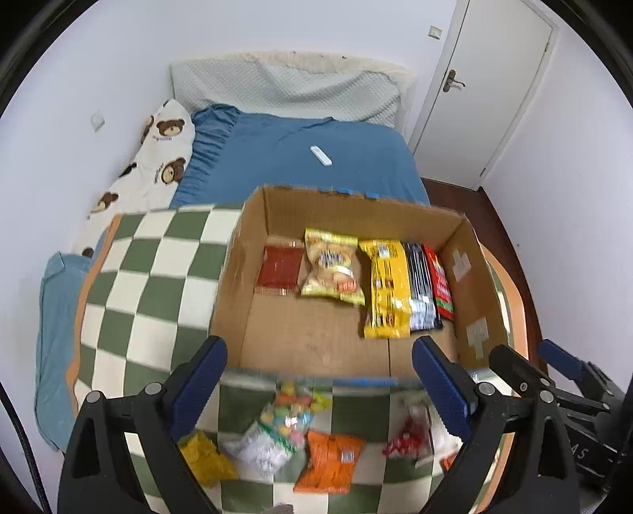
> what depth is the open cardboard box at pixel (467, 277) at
Relative to the camera, the open cardboard box at pixel (467, 277) sits at a depth of 32.6 cm.
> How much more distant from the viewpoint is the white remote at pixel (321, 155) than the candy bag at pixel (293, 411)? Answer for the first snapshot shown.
Compared with the candy bag at pixel (293, 411), the white remote at pixel (321, 155) is farther from the lens by 84.8 cm.
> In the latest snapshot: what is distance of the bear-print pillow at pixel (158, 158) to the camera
The bear-print pillow at pixel (158, 158) is at a depth of 89.0 cm.
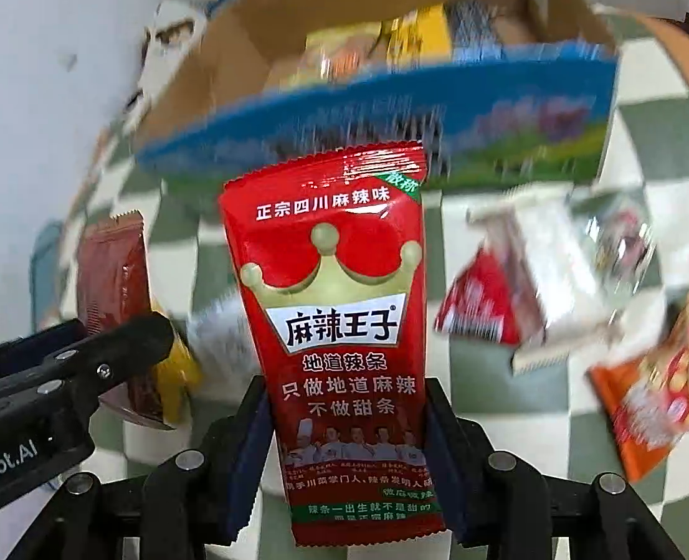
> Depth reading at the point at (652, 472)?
The photo places the point at (652, 472) at a depth of 16.2 cm.
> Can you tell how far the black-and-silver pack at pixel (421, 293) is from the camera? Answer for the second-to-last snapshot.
From where the picture was taken, the black-and-silver pack at pixel (421, 293) is about 33.0 cm away.
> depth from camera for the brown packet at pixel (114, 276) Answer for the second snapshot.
Measured from the camera, the brown packet at pixel (114, 276) is 14.7 cm away.
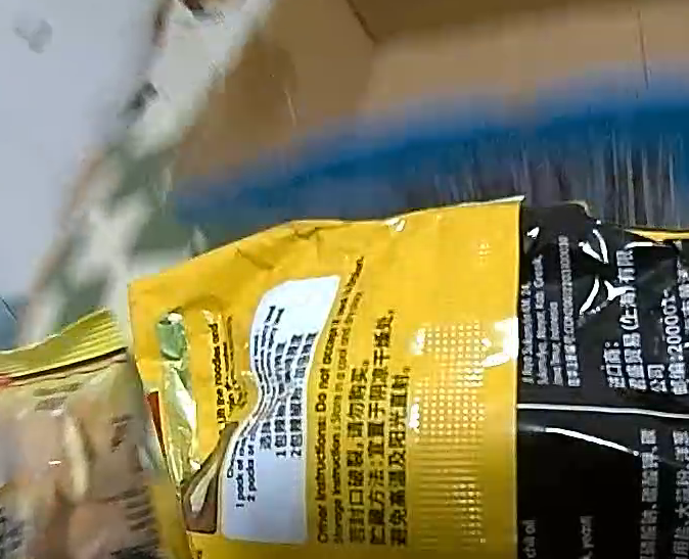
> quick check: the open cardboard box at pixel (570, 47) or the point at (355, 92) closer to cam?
Out of the open cardboard box at pixel (570, 47) and the point at (355, 92), closest to the camera is the open cardboard box at pixel (570, 47).
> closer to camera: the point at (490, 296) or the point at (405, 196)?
The nearer to the camera, of the point at (490, 296) and the point at (405, 196), is the point at (490, 296).
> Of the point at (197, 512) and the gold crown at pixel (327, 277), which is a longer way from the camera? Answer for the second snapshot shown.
Out of the point at (197, 512) and the gold crown at pixel (327, 277), the one further from the camera is the gold crown at pixel (327, 277).
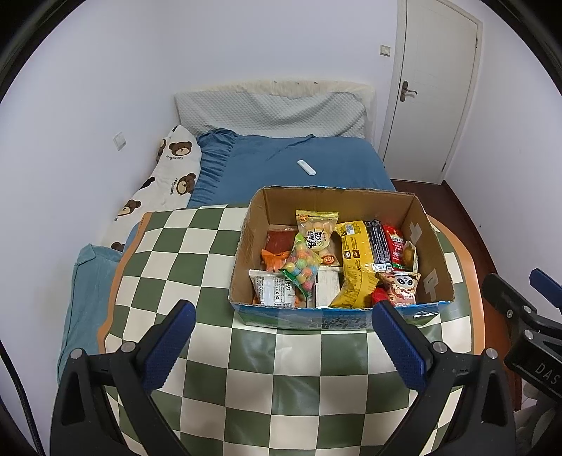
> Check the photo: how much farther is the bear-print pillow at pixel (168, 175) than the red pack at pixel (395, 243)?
From the camera, the bear-print pillow at pixel (168, 175) is more distant than the red pack at pixel (395, 243) by 71.6 cm.
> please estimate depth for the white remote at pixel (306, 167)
The camera sees the white remote at pixel (306, 167) at a depth of 126.2 cm.
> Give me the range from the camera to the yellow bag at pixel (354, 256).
The yellow bag at pixel (354, 256) has a depth from the camera of 38.7 cm.
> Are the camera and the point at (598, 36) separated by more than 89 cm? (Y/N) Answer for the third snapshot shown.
N
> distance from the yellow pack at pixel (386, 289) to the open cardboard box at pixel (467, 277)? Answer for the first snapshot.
Between the yellow pack at pixel (386, 289) and the open cardboard box at pixel (467, 277), the distance is 13.6 cm.
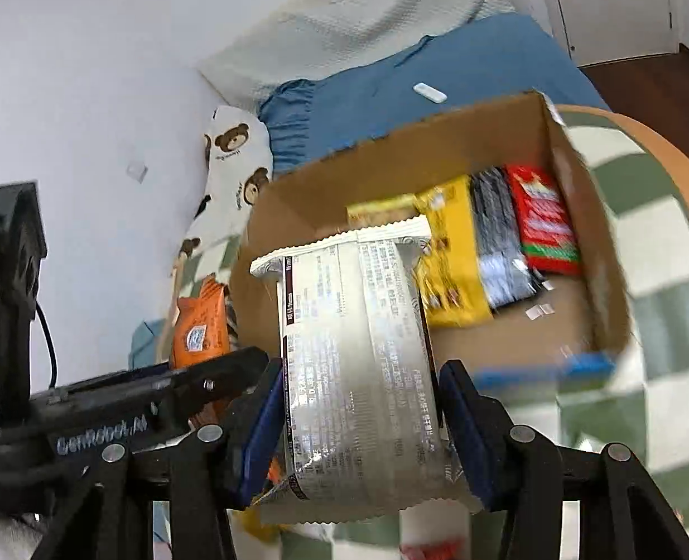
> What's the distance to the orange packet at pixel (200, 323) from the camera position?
From the viewpoint of this photo, the orange packet at pixel (200, 323) is 16.1 cm away.
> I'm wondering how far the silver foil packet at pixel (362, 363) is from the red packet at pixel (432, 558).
Measured point to point, the red packet at pixel (432, 558) and the silver foil packet at pixel (362, 363) are 27.3 cm apart.
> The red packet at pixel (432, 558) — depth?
The distance from the camera to the red packet at pixel (432, 558) comes out to 23.3 cm.
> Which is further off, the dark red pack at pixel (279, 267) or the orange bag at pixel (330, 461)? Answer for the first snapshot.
Checking the dark red pack at pixel (279, 267) against the orange bag at pixel (330, 461), the farther from the camera turns out to be the dark red pack.
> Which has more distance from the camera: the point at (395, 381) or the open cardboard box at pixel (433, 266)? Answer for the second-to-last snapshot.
Between the open cardboard box at pixel (433, 266) and the point at (395, 381), the more distant from the lens is the open cardboard box at pixel (433, 266).
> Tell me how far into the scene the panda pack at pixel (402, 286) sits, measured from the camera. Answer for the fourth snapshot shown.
The depth of the panda pack at pixel (402, 286) is 32.0 cm.
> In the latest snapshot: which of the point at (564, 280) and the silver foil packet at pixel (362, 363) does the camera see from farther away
Comparing the point at (564, 280) with the silver foil packet at pixel (362, 363), the object at greater depth is the point at (564, 280).
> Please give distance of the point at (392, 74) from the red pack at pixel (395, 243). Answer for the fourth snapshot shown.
Between the point at (392, 74) and the red pack at pixel (395, 243), the distance is 165.5 cm.
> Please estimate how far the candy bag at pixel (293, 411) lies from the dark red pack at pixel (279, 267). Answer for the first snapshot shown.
Measured point to point, the candy bag at pixel (293, 411) and the dark red pack at pixel (279, 267) are 20.7 cm apart.
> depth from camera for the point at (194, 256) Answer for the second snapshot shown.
From the lens, the point at (194, 256) is about 36.1 cm away.
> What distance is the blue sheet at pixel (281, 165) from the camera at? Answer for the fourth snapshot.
The z-distance from the camera to the blue sheet at pixel (281, 165) is 129.0 cm.
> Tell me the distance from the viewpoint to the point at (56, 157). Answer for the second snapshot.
The camera is separated from the point at (56, 157) by 91.7 cm.
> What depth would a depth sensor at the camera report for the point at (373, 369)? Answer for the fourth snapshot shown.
The range from the camera to the point at (373, 369) is 28.8 cm.
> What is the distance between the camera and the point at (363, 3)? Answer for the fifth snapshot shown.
The z-distance from the camera to the point at (363, 3) is 113.7 cm.
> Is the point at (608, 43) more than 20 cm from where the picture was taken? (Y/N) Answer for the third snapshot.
Y
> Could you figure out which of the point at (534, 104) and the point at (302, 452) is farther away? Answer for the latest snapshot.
Of the pair the point at (534, 104) and the point at (302, 452), the one farther out is the point at (534, 104).
